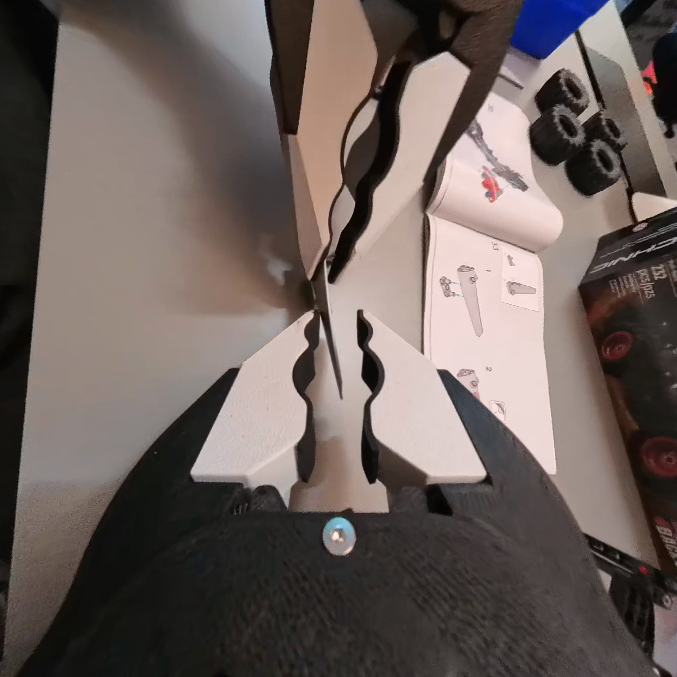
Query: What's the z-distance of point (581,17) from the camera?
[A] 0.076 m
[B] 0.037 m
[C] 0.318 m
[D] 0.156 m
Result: C
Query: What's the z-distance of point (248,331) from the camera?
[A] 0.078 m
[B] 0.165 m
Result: B
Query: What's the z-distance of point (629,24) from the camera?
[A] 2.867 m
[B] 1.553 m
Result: B
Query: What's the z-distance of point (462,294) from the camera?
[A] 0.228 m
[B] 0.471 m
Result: A
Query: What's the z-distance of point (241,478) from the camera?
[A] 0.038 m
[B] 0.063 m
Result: B
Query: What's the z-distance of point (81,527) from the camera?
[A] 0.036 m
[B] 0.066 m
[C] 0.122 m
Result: C
